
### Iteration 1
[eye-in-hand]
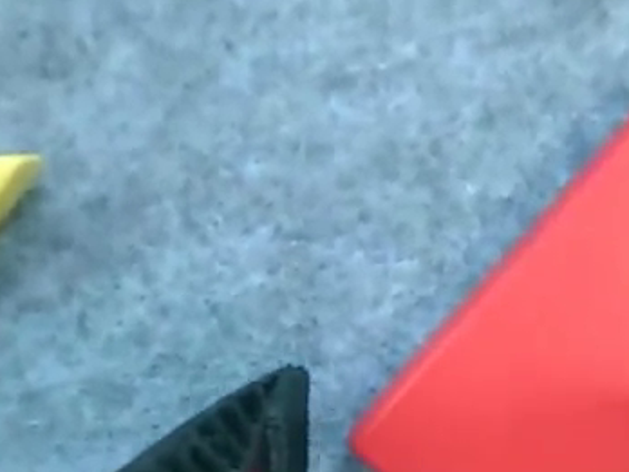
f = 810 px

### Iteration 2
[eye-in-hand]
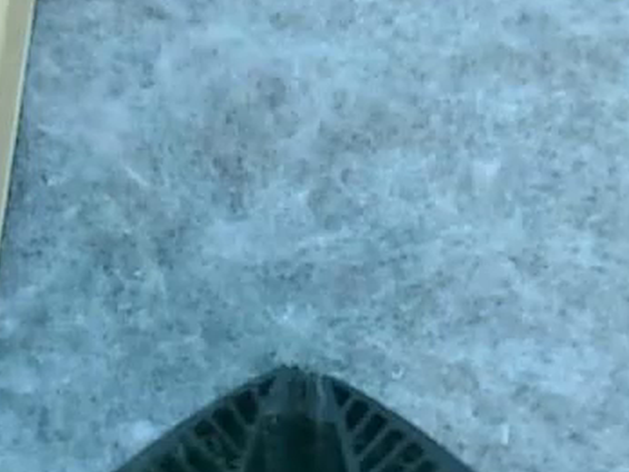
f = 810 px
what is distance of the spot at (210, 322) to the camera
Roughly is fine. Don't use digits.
Thirteen centimetres
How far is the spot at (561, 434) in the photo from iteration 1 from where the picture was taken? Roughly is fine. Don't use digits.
Eleven centimetres
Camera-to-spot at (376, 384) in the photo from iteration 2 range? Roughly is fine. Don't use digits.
Thirteen centimetres
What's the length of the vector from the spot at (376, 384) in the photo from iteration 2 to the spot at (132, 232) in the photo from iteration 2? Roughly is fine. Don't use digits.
Five centimetres
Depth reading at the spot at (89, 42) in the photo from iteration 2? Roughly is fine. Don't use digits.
Fourteen centimetres
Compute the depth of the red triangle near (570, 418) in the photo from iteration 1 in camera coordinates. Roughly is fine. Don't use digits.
Eleven centimetres
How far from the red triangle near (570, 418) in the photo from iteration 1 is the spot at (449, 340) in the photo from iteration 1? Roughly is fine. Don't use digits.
Two centimetres
